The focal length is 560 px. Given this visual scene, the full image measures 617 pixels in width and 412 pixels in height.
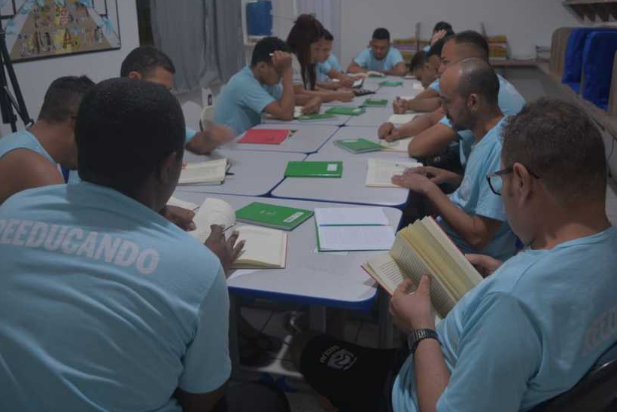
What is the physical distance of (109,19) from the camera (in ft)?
12.4

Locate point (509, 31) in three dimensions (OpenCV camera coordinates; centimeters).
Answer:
(236, -205, 649)

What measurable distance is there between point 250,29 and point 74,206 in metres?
5.57

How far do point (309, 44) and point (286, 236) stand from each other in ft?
10.3

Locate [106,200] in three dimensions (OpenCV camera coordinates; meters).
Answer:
(-0.31, -0.01, 0.85)

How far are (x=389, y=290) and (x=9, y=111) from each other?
7.60ft

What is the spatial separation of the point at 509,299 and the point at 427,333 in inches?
10.7

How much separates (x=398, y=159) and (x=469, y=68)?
0.68 meters

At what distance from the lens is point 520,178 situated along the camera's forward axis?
95cm

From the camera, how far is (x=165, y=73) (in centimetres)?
241

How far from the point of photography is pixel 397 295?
1217mm

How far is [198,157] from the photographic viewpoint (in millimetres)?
2582

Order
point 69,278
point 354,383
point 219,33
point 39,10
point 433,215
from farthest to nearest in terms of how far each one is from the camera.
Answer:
point 219,33
point 39,10
point 433,215
point 354,383
point 69,278

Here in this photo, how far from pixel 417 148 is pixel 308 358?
1345 millimetres

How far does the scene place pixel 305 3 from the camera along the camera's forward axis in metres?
6.96

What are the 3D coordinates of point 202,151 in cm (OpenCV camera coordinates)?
(-50, -25, 261)

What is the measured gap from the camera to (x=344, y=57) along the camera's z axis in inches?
278

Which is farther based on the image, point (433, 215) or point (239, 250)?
point (433, 215)

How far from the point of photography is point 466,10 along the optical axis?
650 cm

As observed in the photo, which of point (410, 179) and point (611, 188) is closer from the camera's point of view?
point (410, 179)

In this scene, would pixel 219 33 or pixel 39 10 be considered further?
pixel 219 33

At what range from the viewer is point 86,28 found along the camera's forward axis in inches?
139

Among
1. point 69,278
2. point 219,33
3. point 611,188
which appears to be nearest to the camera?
point 69,278
